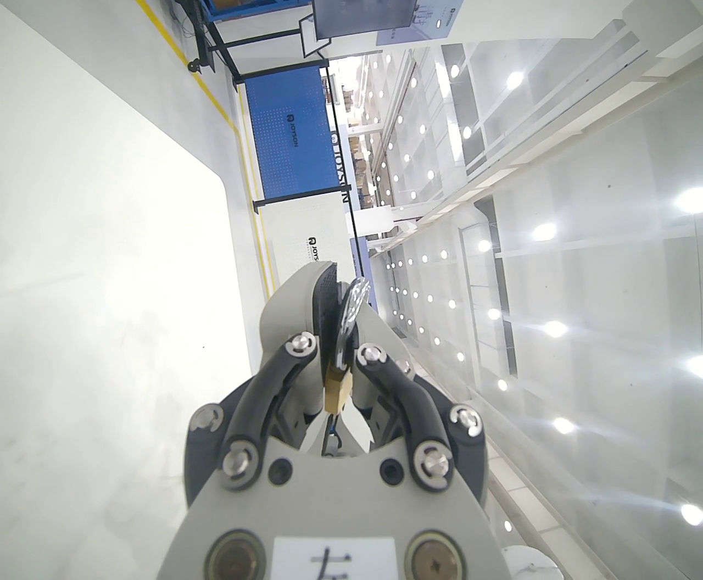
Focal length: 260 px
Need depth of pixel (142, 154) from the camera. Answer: 0.33 m
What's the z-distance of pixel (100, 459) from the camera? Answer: 0.22 m
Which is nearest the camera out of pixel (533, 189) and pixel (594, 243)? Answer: pixel (594, 243)
